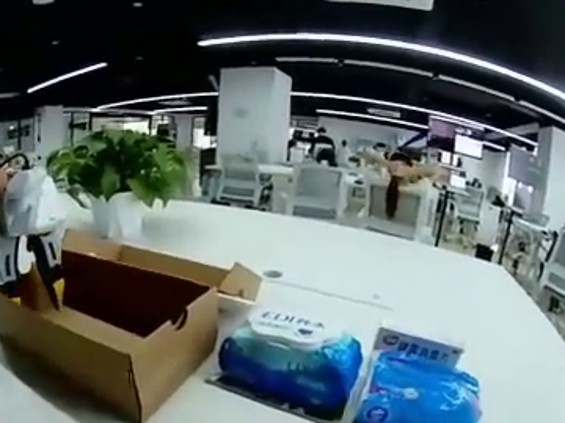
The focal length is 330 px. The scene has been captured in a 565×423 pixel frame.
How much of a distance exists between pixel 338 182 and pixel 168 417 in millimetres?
2695

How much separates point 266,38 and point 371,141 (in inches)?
116.22

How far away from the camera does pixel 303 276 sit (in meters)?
0.668

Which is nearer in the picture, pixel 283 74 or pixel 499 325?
pixel 499 325

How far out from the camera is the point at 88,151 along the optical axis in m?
0.639

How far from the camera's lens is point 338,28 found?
153.62 inches

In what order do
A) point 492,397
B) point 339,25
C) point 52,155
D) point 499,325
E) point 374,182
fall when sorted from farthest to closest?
1. point 339,25
2. point 374,182
3. point 52,155
4. point 499,325
5. point 492,397

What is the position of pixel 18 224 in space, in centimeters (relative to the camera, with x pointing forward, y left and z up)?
(27.9, 28.4, 0.2)

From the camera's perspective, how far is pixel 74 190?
30.43 inches

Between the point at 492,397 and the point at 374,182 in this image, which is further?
the point at 374,182

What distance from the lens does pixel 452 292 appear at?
68.6 centimetres

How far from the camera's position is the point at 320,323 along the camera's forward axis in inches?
13.78

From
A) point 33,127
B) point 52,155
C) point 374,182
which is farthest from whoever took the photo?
point 33,127

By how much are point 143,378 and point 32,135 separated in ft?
22.589

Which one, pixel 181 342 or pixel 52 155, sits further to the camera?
pixel 52 155

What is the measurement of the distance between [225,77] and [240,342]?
591.6 cm

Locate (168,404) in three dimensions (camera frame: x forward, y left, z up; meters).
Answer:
(0.277, 0.111, -0.193)

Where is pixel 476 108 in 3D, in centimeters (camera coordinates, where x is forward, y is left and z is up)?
(553.2, -381.9, 220.5)

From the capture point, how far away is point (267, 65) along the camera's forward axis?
560.3cm

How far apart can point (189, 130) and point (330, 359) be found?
603.0cm

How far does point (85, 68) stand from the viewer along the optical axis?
4503 mm

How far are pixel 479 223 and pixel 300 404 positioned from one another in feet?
15.995

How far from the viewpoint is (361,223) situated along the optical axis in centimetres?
245.3
